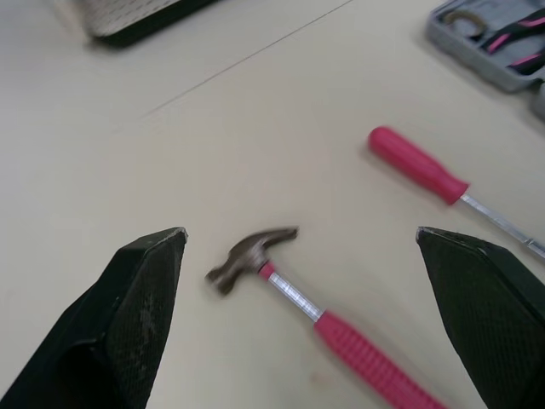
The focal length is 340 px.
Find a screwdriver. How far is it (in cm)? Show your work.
Location: (398, 151)
Edges: (452, 204), (468, 182)
Span in the image = √((468 - 452)² + (204 - 182)²) = 27 px
Actual span ≈ 2.1 cm
Distance = focal length · actual span / span in the image = 340 · 2.1 / 27 = 26.4 cm
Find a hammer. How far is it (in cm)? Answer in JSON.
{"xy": [351, 345], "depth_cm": 20.6}
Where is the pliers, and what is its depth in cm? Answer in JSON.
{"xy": [530, 25], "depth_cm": 32.2}
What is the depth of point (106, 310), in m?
0.060
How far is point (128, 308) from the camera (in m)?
0.063
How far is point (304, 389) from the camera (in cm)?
20.8
